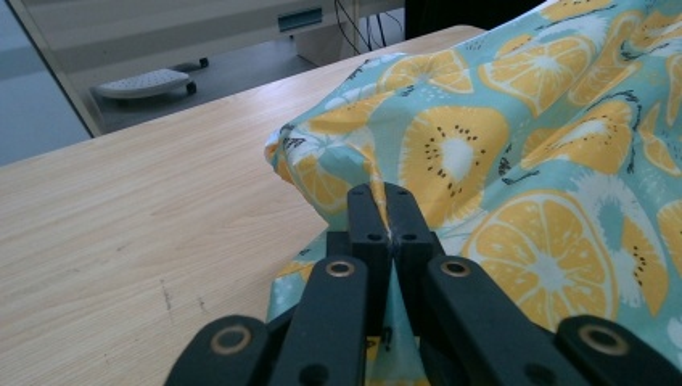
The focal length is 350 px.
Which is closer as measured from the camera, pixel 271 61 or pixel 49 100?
pixel 49 100

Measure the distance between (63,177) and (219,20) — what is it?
113.3 centimetres

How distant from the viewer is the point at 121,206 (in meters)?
0.328

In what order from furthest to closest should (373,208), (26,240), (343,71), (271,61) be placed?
(271,61) > (343,71) > (26,240) > (373,208)

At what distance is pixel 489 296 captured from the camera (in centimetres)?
6.3

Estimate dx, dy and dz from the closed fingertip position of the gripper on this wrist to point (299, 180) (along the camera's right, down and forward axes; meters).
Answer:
(-0.027, -0.013, 0.038)

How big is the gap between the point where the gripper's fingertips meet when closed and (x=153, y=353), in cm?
19.6

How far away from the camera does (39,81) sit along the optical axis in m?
1.045

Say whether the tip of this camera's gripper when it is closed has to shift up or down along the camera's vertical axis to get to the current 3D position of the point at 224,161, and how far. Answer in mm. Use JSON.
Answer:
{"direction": "up", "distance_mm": 42}

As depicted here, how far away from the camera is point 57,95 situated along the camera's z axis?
1.087 metres

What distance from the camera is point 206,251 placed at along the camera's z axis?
0.285 meters

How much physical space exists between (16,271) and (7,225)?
68 millimetres

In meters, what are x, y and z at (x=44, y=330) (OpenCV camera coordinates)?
(-0.204, 0.094, 0.238)

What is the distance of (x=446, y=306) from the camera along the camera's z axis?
6.3 cm

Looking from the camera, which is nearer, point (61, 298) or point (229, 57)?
point (61, 298)

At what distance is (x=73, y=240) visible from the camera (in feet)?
0.983

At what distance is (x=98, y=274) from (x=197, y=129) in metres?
0.212

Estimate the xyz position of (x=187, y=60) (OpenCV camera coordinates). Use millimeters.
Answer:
(-578, -500, 1305)

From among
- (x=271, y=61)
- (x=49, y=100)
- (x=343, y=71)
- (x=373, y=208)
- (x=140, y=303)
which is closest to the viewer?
(x=373, y=208)

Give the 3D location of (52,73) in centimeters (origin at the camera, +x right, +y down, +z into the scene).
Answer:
(-89.3, -37.1, 107.0)

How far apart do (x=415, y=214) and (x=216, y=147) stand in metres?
0.351

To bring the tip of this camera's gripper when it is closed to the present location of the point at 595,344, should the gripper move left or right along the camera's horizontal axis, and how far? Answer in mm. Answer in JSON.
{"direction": "right", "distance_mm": 30}

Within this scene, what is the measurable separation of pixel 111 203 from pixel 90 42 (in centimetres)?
108.1

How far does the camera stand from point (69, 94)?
44.61 inches

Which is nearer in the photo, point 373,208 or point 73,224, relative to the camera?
point 373,208

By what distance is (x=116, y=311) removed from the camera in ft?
0.811
